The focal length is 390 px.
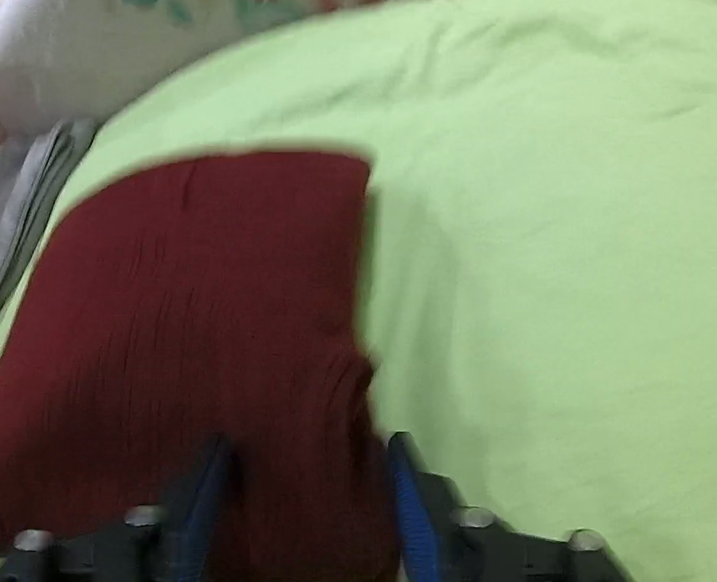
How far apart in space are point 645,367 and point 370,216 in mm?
157

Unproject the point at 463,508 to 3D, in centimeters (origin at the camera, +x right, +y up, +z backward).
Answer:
(2.5, -4.7, -7.6)

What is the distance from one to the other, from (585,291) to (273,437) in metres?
0.126

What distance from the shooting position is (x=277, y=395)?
108 mm

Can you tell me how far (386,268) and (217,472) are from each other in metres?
0.127

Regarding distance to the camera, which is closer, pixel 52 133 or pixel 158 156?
pixel 158 156

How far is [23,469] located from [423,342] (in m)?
0.171

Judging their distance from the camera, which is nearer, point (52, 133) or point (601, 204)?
point (601, 204)

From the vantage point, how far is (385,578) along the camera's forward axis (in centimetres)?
10.3

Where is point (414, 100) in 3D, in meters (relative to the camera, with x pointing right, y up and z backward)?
(0.046, 0.147, -0.277)

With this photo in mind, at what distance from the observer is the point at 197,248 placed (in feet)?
0.527

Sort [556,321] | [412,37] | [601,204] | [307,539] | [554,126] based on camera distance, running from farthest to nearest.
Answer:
[412,37]
[554,126]
[601,204]
[556,321]
[307,539]

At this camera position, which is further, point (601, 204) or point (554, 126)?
point (554, 126)

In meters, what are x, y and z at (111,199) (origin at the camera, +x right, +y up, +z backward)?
(-0.159, 0.066, -0.217)

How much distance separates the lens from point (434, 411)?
13.7 cm

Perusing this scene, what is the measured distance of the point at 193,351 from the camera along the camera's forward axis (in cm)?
12.1

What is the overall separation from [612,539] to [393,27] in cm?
41.4

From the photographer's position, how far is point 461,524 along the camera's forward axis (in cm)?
7.0

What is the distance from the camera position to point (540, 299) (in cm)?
14.4

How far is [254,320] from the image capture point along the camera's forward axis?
4.90 inches

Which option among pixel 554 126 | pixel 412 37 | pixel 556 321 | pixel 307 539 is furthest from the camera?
pixel 412 37

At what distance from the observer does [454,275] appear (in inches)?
6.74
